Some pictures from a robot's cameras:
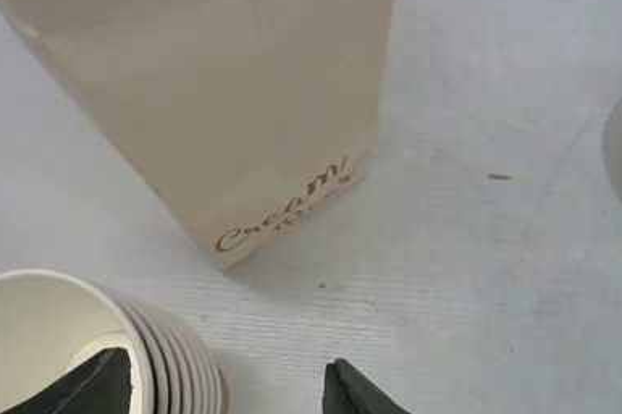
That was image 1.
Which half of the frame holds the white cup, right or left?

Left.

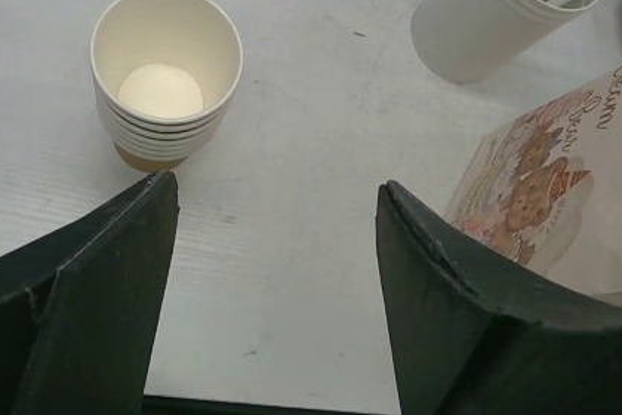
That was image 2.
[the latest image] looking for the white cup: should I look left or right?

Right.

